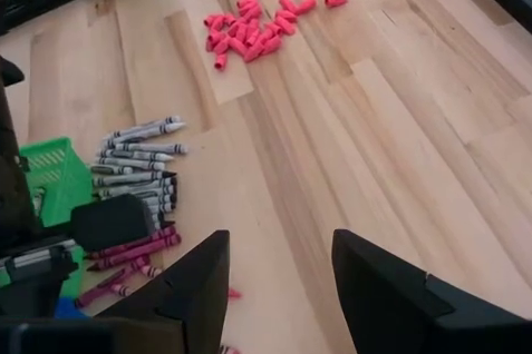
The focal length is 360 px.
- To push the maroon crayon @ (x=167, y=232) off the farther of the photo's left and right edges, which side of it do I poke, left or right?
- left
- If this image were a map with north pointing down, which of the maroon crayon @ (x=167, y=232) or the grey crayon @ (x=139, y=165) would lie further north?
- the maroon crayon
